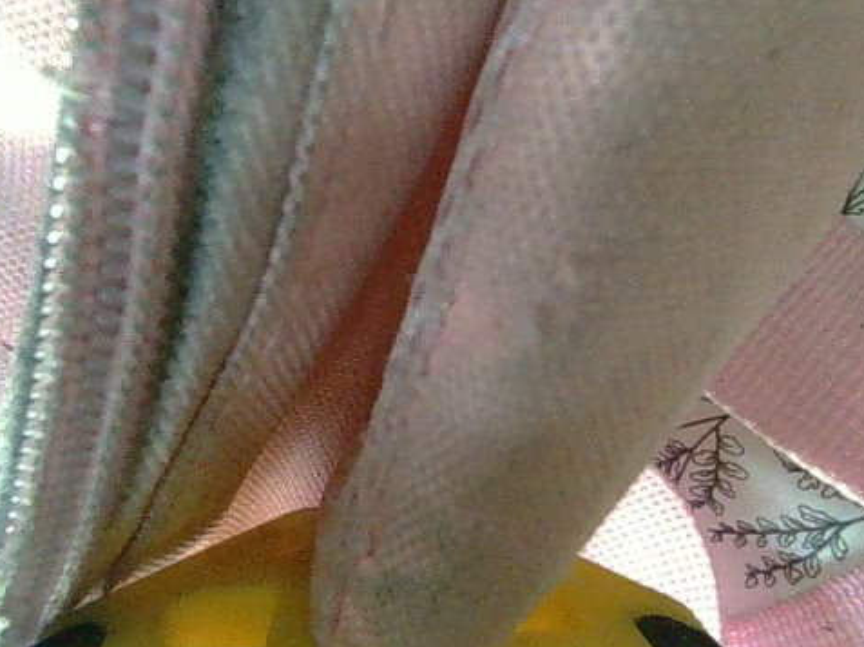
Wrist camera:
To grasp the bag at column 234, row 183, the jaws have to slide left.
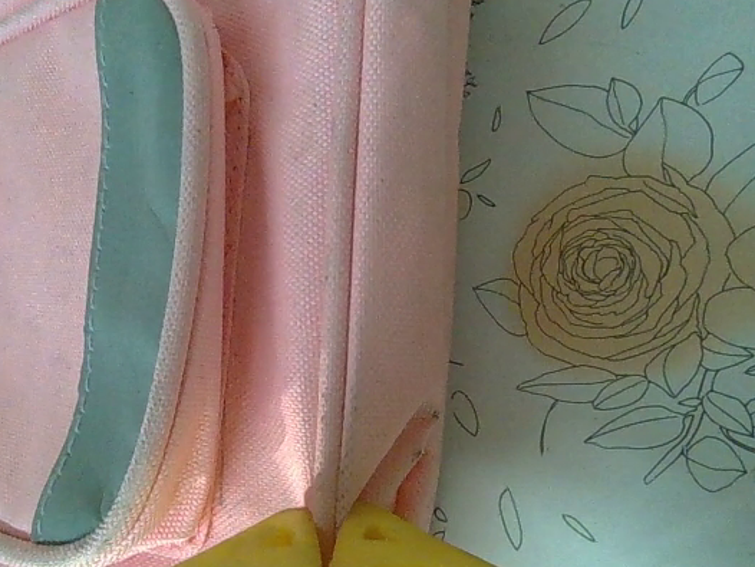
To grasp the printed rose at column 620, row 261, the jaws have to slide right.
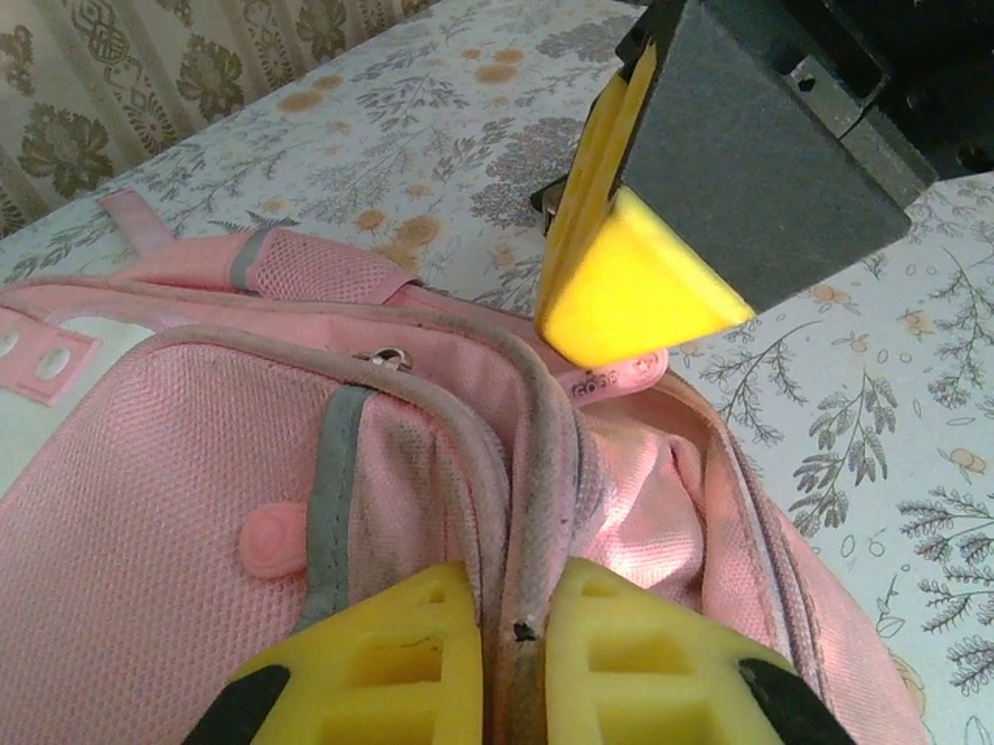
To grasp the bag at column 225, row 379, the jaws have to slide left.
